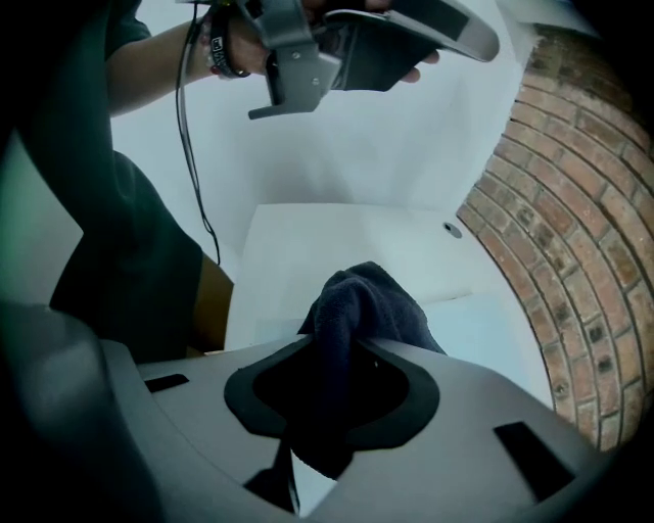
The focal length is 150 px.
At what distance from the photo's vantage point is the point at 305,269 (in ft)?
0.780

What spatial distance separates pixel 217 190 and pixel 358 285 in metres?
0.451

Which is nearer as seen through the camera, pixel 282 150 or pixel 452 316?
pixel 452 316

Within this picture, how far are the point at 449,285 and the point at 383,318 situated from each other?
22.9 cm

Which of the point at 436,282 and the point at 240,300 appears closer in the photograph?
the point at 240,300

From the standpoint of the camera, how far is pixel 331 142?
0.292 m

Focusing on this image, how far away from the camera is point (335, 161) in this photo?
0.321m

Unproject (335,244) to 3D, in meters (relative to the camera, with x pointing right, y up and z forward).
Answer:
(0.010, 0.026, 0.279)

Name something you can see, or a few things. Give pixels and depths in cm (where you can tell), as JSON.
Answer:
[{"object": "cloth", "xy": [359, 303], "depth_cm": 10.7}, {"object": "panel", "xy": [481, 337]}]

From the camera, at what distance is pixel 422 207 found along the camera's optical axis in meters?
0.418

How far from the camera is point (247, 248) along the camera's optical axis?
252 mm

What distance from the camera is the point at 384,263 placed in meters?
0.263

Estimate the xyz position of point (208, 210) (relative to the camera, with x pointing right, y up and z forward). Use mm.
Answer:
(-364, 145, 385)

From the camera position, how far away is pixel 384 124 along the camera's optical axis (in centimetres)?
26.4

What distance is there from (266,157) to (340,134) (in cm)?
17.6

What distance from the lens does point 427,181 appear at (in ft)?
1.170

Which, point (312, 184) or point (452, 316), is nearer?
point (452, 316)

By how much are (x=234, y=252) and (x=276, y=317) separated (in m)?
0.446
